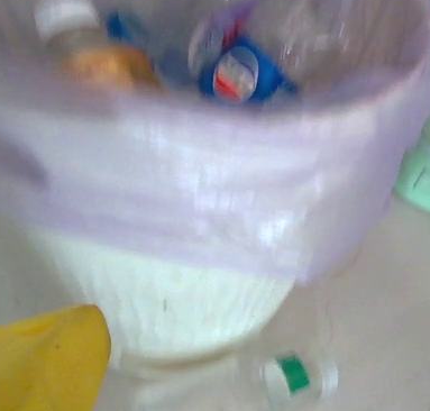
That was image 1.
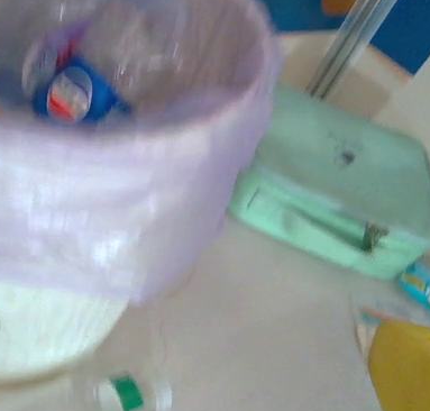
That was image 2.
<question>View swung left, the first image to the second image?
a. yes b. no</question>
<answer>b</answer>
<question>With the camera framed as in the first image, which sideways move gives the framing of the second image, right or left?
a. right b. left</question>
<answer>a</answer>
